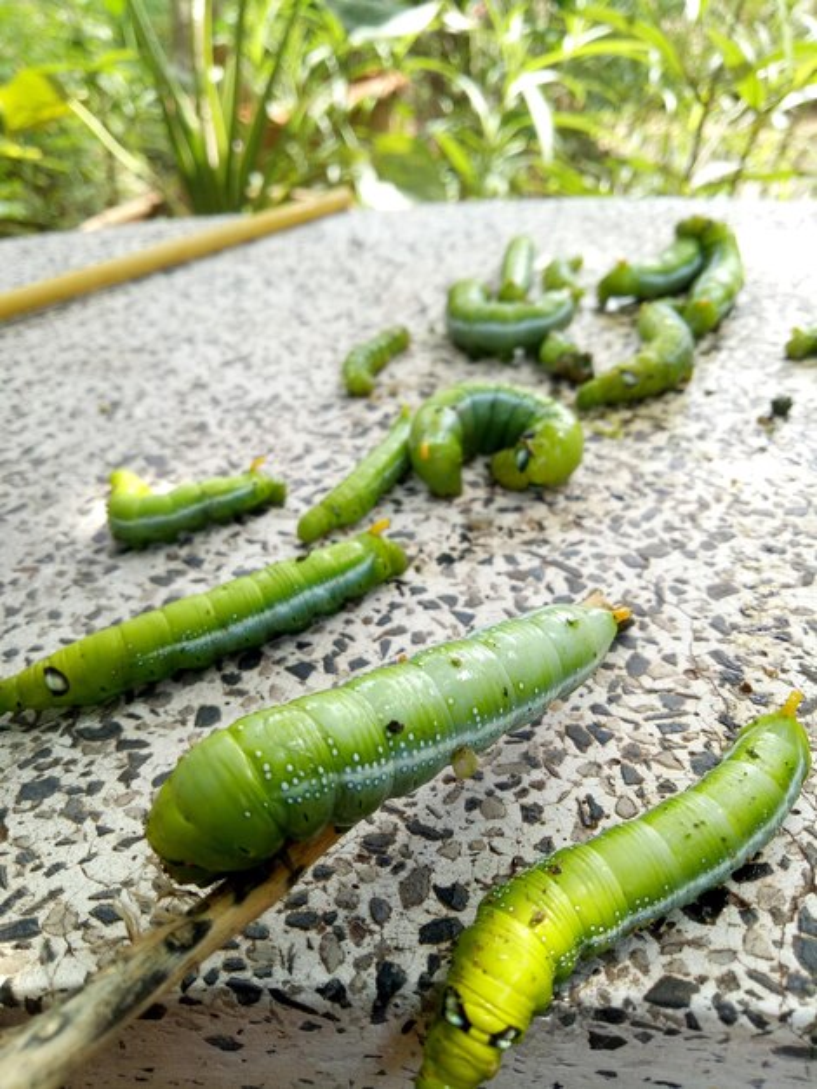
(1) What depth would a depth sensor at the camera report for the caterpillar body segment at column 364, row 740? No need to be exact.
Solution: 12cm.
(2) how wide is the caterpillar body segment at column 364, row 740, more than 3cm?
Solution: no
